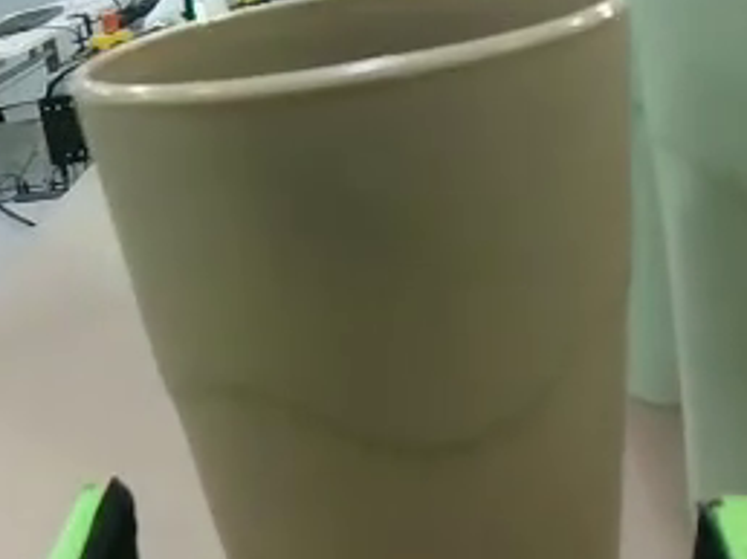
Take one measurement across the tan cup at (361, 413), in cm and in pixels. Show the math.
Real size ~ 7.0 cm
Edge pixels: (184, 423), (624, 399)
Size in the image = sqrt((624 - 184)**2 + (423 - 399)**2) = 441 px
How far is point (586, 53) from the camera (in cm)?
13.3
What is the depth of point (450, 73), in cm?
12.3
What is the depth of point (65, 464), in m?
0.361
